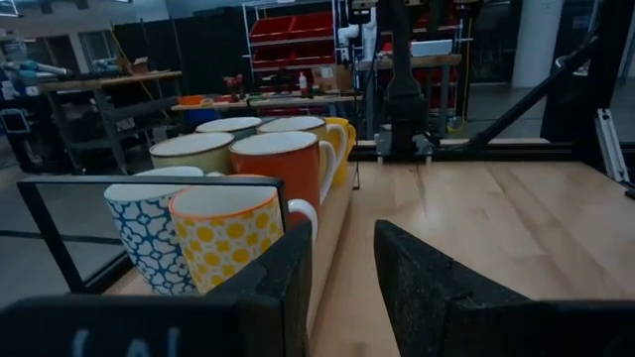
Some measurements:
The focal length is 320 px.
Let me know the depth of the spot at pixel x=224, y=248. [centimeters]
About 19.1 cm

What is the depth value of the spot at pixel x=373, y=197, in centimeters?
About 58.0 cm

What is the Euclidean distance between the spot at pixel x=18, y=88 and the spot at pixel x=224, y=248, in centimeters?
About 495.3 cm

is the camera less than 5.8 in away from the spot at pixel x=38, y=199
No

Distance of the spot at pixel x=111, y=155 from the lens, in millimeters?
About 4044 mm

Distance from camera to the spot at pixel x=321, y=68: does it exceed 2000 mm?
Yes

